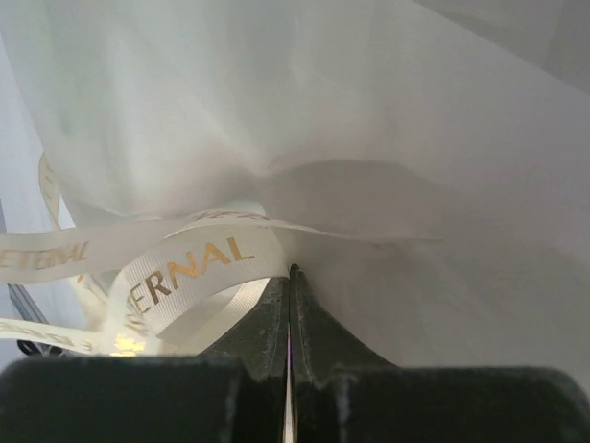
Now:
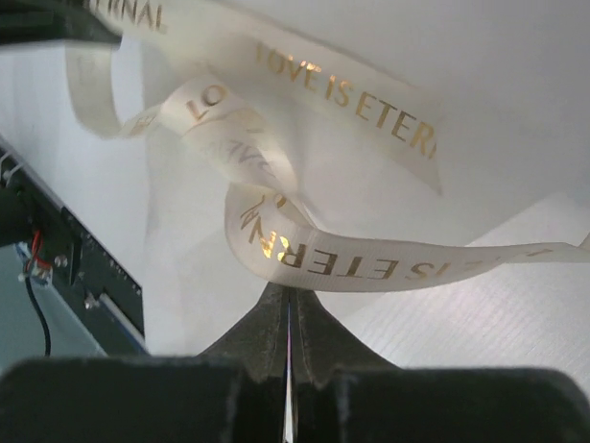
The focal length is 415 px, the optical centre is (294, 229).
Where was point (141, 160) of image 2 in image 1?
hidden
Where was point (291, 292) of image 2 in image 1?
on the gripper
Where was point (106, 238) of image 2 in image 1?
hidden
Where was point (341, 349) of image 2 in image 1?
on the gripper
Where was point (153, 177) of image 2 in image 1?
hidden
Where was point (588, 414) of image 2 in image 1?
on the gripper
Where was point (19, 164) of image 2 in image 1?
[63, 353]
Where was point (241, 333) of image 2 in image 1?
on the gripper
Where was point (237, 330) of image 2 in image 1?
on the gripper
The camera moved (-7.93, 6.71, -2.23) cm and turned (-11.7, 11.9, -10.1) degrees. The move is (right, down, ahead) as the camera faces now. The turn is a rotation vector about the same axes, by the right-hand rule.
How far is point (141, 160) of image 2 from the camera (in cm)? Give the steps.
Match in image 1: hidden, so can't triangulate
Depth ≈ 32.6 cm
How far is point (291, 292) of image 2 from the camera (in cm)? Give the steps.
Match in image 1: it moves with the camera, so can't triangulate
Depth ≈ 11.7 cm
